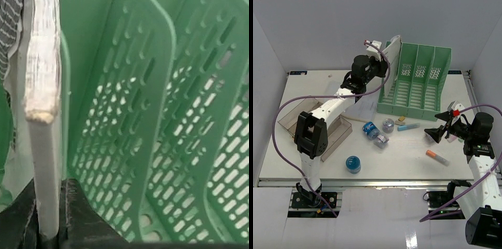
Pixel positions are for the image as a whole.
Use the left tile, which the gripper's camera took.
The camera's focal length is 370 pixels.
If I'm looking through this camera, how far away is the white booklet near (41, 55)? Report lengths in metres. 0.073m
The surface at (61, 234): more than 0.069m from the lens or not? yes
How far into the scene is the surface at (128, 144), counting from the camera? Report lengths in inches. 13.2in
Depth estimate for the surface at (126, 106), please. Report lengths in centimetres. 32.5cm
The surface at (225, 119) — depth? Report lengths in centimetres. 34.4cm
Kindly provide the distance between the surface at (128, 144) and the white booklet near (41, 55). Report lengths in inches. 10.5in
